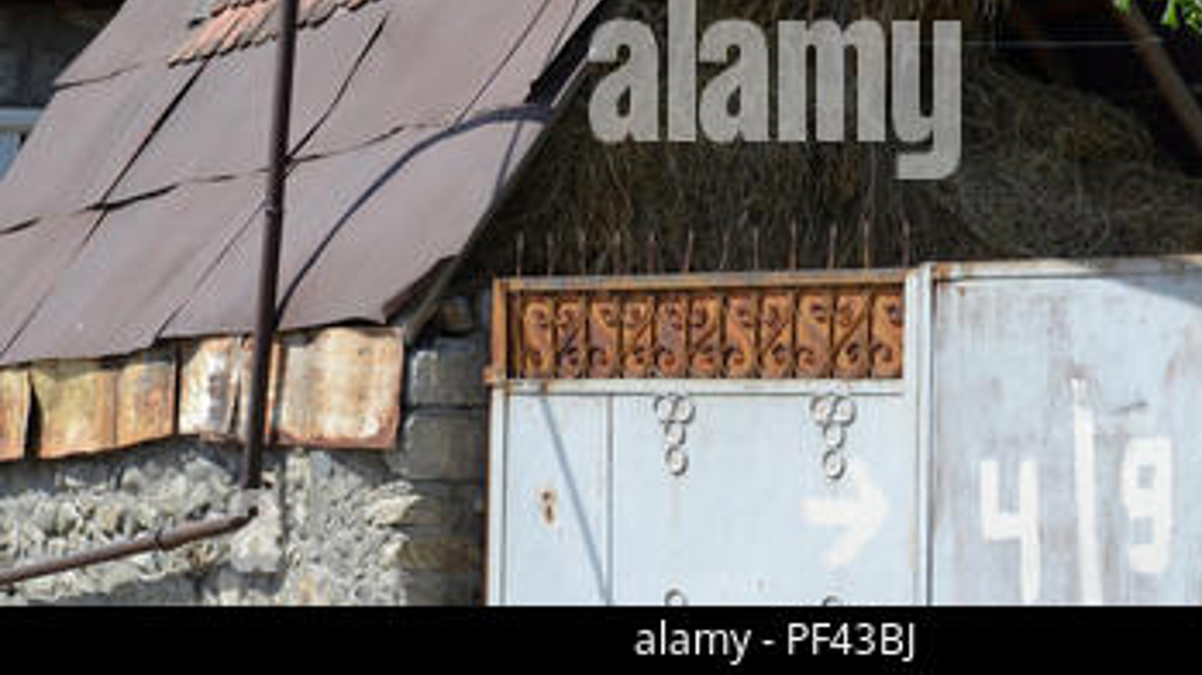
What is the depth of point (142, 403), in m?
12.819
